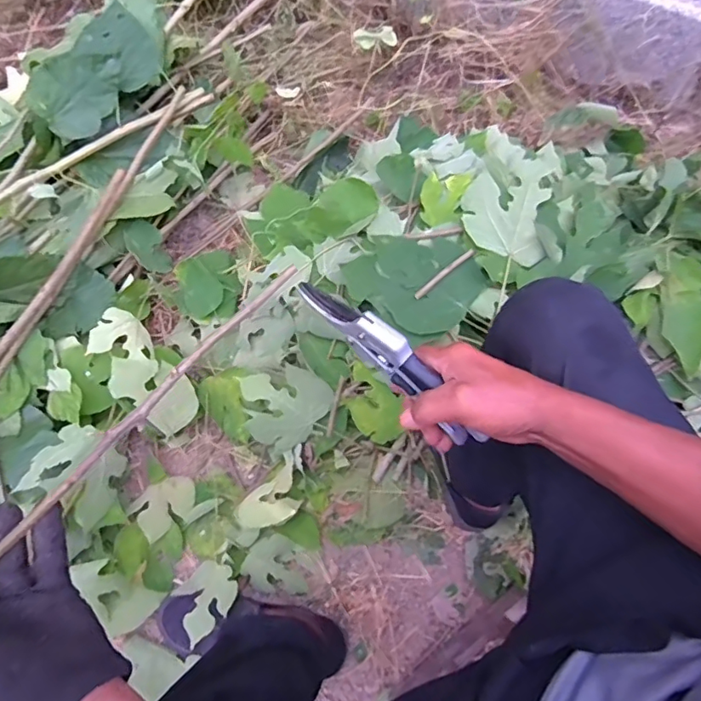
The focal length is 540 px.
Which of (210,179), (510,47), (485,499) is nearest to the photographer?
(485,499)

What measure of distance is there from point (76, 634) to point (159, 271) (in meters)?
0.675

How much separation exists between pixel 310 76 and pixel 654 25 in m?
0.690

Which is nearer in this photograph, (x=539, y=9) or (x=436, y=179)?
(x=436, y=179)

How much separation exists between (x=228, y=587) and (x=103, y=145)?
28.33 inches

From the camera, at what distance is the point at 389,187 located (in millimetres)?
814

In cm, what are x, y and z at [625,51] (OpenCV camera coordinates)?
(56.2, -61.1, 109.5)

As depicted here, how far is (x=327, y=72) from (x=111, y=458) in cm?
85.2

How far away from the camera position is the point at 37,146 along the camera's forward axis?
86.5 centimetres

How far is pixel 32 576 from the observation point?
0.346 metres

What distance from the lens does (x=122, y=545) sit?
747 millimetres

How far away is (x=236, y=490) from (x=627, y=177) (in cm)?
93.1

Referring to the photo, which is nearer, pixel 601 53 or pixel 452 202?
pixel 452 202

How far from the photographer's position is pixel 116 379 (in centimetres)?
76.2

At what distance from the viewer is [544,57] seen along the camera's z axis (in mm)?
1123

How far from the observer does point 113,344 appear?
77.4 centimetres

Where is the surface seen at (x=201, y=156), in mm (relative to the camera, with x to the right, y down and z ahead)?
(-262, -340, 940)

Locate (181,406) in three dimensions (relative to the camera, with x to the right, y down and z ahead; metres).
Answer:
(-0.247, 0.082, 0.785)

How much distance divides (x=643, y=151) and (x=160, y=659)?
1208mm

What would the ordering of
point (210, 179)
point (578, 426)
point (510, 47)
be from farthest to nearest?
point (510, 47), point (210, 179), point (578, 426)

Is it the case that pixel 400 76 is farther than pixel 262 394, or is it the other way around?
pixel 400 76

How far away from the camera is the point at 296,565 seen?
0.795 meters

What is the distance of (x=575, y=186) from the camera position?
851 millimetres
